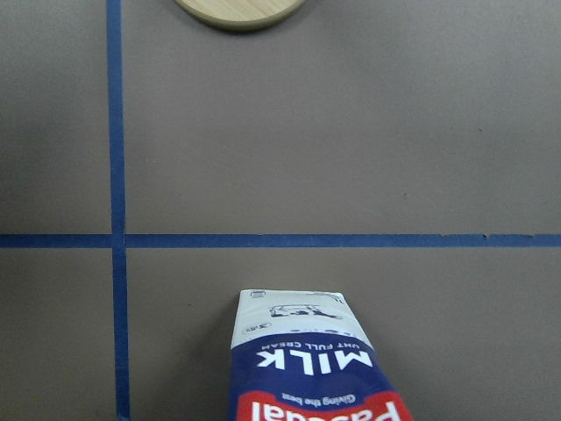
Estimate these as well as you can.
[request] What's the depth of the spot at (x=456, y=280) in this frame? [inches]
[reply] 11.7 inches.
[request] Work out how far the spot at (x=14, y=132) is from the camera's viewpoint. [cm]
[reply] 27.7 centimetres.
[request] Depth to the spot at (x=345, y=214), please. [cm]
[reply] 29.0 centimetres.
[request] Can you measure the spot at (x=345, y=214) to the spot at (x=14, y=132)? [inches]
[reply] 9.2 inches.
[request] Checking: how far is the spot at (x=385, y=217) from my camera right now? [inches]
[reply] 11.5 inches.
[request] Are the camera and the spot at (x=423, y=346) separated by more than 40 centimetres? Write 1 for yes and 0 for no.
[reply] 0
